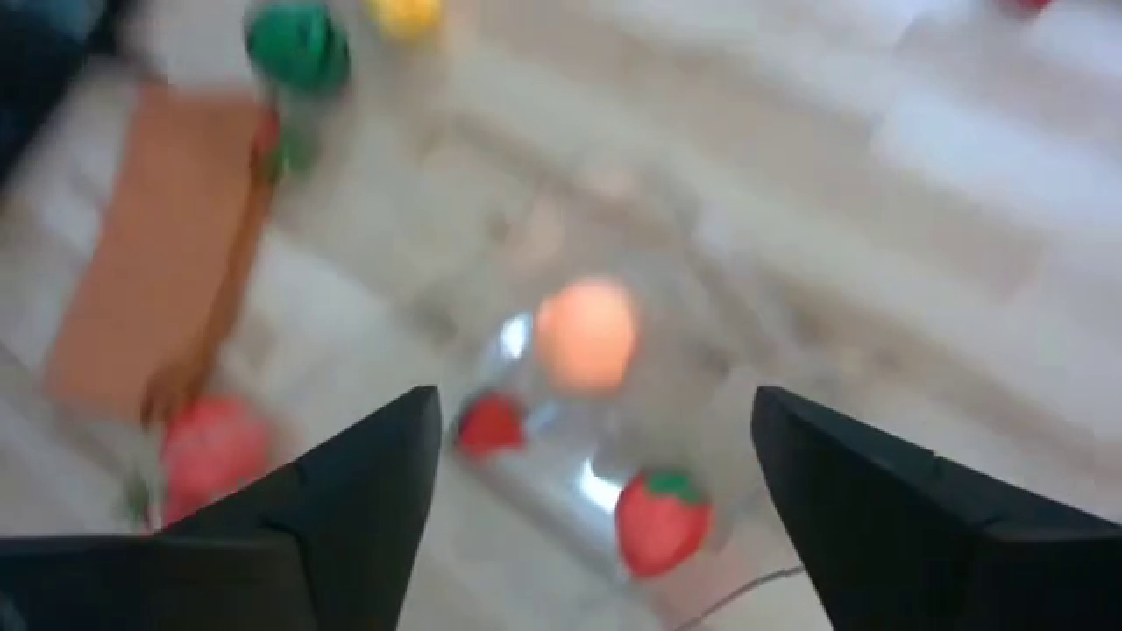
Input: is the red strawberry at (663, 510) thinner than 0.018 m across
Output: no
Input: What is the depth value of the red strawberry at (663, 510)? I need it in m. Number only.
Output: 0.253
